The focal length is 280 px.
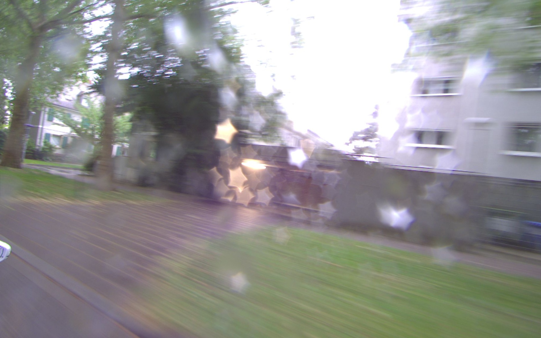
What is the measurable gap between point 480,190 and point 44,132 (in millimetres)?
43102

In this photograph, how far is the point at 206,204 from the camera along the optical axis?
11.7 meters

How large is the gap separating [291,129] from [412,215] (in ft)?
57.1

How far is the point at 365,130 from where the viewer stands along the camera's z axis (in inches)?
1583

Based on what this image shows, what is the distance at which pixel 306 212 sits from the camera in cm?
1579

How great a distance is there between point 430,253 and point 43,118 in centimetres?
4245

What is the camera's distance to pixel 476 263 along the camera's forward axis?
6.78 metres

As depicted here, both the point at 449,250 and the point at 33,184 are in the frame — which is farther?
the point at 33,184

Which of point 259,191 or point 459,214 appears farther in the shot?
point 259,191

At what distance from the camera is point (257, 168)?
16085mm

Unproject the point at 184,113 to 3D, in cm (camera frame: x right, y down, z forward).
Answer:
(-423, -297, 1349)

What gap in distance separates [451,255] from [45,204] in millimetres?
10592

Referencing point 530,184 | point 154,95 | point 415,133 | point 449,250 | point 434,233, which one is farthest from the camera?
point 415,133

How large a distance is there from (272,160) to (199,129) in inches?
229

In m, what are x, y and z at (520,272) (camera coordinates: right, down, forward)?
(5.81, 2.16, 6.51)

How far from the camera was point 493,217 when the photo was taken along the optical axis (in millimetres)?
10280

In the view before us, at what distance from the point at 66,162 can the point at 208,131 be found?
2811 cm

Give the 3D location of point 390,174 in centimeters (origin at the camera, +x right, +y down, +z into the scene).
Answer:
(410, -8, 961)

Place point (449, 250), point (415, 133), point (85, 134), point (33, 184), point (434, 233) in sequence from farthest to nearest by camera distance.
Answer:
point (85, 134)
point (415, 133)
point (33, 184)
point (434, 233)
point (449, 250)

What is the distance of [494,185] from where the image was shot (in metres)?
11.2

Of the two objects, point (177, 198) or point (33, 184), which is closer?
point (33, 184)

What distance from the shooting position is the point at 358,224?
10.0 meters

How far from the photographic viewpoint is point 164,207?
9505 mm
